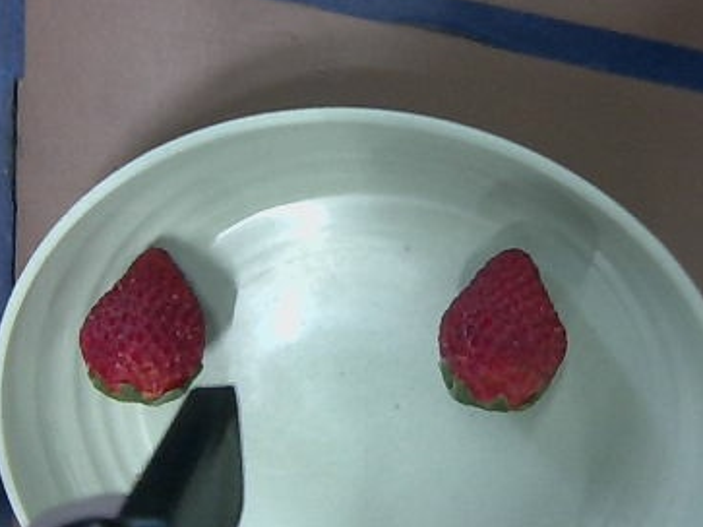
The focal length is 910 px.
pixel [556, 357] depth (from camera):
22.4 cm.
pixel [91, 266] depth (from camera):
23.4 cm.
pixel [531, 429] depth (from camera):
25.1 cm.
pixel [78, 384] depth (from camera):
25.6 cm.
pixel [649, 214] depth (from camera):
22.3 cm.
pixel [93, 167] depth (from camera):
24.4 cm.
